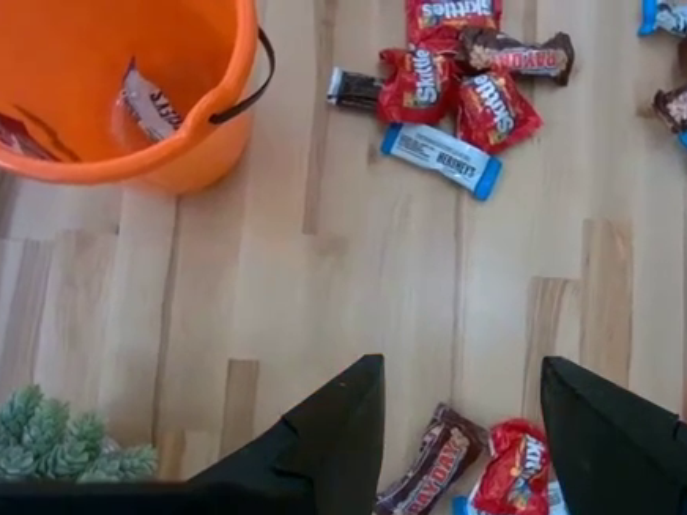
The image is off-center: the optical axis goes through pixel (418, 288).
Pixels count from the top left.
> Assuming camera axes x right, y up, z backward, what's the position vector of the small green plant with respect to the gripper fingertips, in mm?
[-226, -63, -161]
